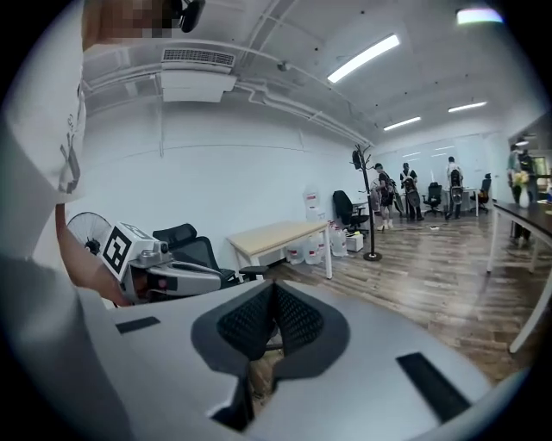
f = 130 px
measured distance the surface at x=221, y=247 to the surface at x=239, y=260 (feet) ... 1.1
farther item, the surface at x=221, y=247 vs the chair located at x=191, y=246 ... surface at x=221, y=247
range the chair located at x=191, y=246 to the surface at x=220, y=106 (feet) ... 7.5
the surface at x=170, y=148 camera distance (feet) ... 4.5
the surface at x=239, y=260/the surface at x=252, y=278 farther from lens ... surface at x=239, y=260
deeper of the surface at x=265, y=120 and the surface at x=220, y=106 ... surface at x=265, y=120
